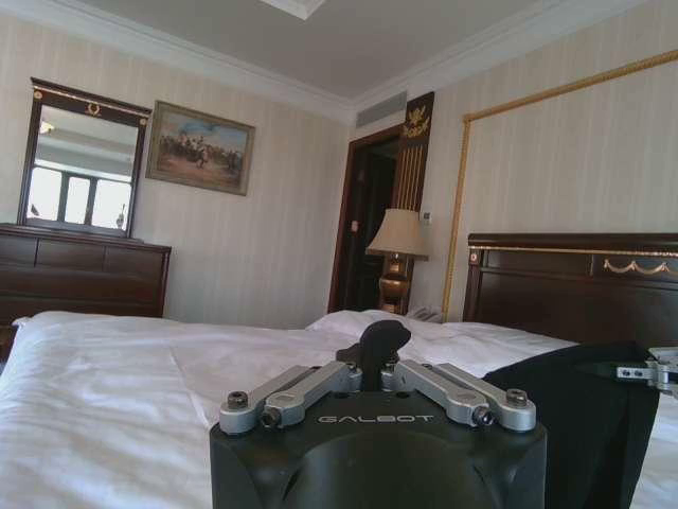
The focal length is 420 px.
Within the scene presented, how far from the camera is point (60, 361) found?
3.021 feet

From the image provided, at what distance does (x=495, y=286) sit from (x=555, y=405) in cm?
211.5

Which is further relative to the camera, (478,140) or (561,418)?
(478,140)

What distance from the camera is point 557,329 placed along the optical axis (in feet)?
6.84

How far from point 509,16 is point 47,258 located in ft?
10.42

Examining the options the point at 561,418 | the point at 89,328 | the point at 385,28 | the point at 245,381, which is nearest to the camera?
the point at 561,418

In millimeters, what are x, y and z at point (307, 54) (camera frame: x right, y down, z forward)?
(-268, -1619, 3270)

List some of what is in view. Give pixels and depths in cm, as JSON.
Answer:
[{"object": "T-shirt", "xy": [577, 415], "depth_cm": 40.2}]

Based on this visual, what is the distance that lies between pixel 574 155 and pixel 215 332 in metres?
1.94

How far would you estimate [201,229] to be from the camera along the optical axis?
345.8cm

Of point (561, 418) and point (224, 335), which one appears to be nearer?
point (561, 418)

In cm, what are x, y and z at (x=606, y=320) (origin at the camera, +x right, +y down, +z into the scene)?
(120.3, 27.4, 188.6)

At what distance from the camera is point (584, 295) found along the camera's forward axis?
1979mm

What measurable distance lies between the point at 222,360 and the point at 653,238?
177.7 centimetres

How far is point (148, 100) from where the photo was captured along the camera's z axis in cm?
320.9

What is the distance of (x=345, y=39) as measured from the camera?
3.00 metres

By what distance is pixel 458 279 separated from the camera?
2.70 metres

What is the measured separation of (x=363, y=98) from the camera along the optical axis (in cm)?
388.3
